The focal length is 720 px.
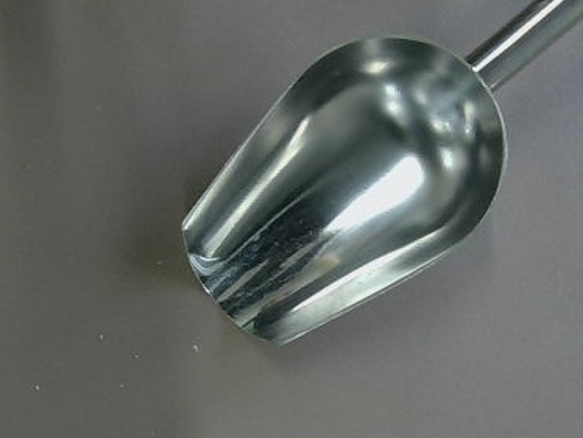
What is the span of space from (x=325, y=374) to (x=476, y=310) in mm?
76

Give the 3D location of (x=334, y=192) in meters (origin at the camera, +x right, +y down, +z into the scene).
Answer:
(0.018, -0.011, 0.312)

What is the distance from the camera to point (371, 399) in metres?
0.327

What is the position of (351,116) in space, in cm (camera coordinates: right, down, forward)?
(2.5, -4.4, 31.0)

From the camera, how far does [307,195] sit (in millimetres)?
312

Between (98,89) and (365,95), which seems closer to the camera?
(365,95)

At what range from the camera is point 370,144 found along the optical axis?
0.311 meters

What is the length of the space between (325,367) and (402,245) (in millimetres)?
68

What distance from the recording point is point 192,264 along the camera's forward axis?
12.77 inches

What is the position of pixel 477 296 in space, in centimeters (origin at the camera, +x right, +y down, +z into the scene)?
(8.6, 3.6, 33.1)

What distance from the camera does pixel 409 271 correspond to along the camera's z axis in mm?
311

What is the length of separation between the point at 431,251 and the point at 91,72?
17.7cm

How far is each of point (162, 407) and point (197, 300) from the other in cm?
5.2

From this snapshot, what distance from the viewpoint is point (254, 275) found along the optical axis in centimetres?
31.8

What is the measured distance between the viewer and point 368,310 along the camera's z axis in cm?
33.1

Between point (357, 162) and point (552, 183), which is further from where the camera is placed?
point (552, 183)

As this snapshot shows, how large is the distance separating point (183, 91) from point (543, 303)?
0.194 m

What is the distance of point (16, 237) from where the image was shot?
335 mm

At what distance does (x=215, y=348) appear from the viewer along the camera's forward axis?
0.330 meters

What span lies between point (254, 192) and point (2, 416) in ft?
0.515
